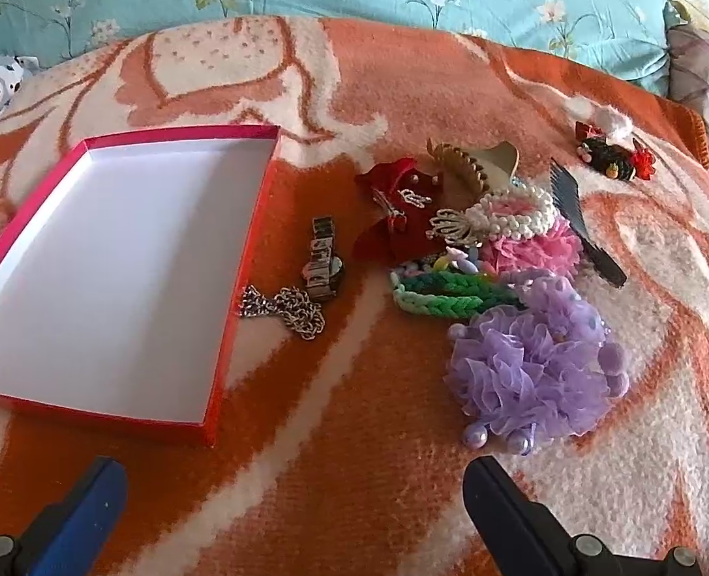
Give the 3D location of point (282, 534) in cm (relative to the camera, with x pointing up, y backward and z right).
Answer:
(-10.8, -15.1, -2.9)

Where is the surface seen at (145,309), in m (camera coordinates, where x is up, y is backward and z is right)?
(-0.011, -0.223, -0.127)

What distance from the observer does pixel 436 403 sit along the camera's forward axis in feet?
0.602

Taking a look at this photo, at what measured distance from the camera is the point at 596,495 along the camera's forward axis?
14.7 cm

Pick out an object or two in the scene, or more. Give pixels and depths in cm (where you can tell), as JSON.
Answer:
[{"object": "silver chain", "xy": [287, 308]}, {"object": "watch", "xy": [325, 259], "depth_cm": 27.4}, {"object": "pearl bracelet", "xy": [509, 217]}, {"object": "green braided band", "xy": [451, 298]}, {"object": "purple scrunchie", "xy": [535, 367], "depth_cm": 16.2}, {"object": "empty red box", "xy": [105, 282], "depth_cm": 23.6}]

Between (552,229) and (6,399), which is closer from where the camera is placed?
(6,399)

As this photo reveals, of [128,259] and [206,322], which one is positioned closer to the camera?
[206,322]

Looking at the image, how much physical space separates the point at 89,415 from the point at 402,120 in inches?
15.91

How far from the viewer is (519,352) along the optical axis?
6.48 inches

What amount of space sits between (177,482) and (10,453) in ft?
0.360

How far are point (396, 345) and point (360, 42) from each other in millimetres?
463

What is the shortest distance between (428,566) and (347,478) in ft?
0.183

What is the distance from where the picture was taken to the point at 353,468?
17.1 centimetres

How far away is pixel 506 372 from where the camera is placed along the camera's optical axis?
15.7 centimetres

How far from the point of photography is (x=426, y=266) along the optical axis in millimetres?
249

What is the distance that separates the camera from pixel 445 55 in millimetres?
510

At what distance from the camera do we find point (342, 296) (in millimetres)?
261

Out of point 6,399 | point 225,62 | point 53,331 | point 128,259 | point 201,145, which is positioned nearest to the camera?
point 6,399
